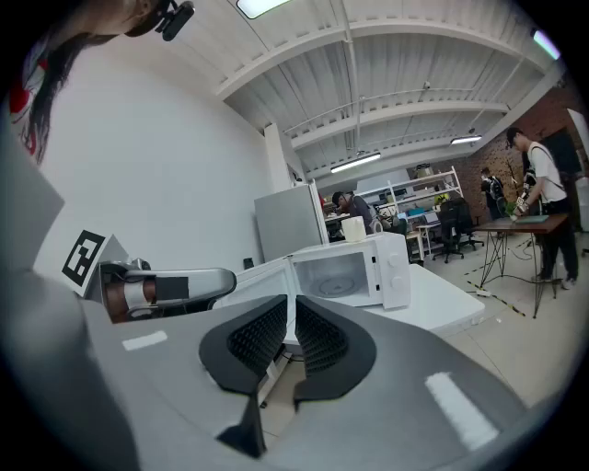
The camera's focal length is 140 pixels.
Compared with the spot at 265,230, the spot at 349,110 is farther from the lens by 597 mm.
Measured from the camera, the spot at 196,239 is 726 mm away.
The distance between the lens and the spot at 288,141 is 2164 mm.
Given the spot at 300,205 and the spot at 172,250, the farther one from the lens is the spot at 300,205.
In camera coordinates, the spot at 205,206 has a depth of 830 mm.
